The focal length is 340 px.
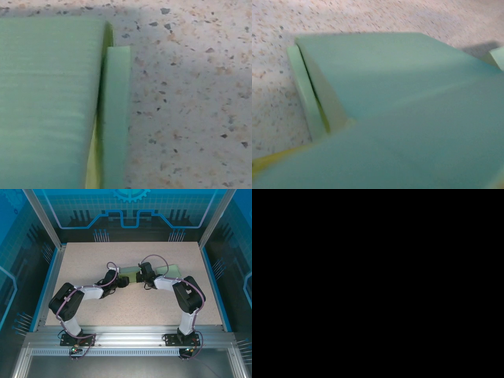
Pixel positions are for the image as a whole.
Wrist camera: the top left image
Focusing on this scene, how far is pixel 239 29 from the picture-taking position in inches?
6.52

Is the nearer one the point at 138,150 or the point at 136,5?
the point at 138,150

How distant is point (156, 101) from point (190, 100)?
0.047 feet

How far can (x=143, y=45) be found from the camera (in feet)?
0.540

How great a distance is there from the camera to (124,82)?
0.121 metres

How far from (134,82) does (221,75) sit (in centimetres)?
3.8

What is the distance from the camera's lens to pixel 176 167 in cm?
14.2

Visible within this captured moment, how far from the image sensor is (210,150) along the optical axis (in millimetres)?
145

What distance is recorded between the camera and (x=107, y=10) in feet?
0.568

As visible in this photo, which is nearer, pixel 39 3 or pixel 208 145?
pixel 208 145

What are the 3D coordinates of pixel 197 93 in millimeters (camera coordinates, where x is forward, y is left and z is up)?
(154, -31, 0)

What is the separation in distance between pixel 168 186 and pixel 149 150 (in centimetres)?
1.7

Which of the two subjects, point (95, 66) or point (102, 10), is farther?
point (102, 10)

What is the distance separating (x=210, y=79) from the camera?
0.514 ft

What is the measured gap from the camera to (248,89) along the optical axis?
0.154 meters

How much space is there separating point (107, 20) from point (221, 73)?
60 millimetres

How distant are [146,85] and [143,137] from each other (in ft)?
0.080

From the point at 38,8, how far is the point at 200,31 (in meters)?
0.083

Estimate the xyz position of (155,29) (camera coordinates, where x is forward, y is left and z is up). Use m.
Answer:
(0.168, -0.013, 0.031)

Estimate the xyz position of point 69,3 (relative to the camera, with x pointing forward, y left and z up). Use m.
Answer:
(0.176, 0.030, 0.047)

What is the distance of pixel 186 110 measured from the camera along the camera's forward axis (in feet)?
0.497
